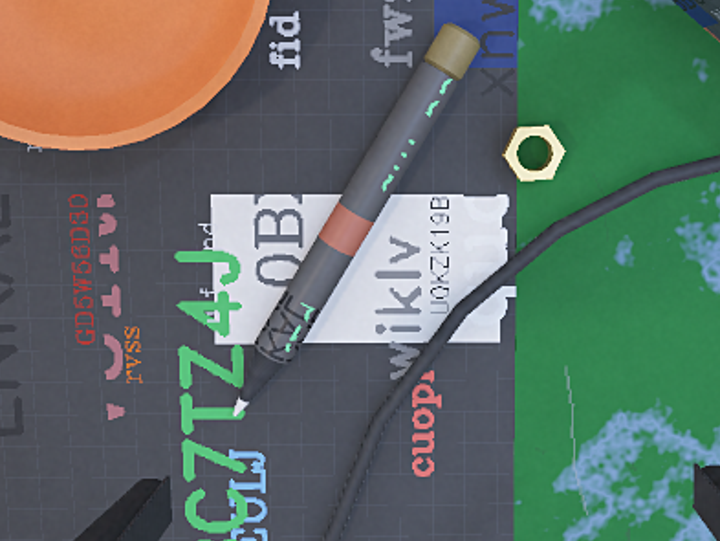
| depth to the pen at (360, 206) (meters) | 0.19 |
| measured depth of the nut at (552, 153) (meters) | 0.18 |
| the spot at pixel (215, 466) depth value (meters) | 0.21 |
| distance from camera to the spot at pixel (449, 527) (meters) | 0.21 |
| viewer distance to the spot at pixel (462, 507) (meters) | 0.21 |
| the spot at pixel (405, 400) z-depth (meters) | 0.20 |
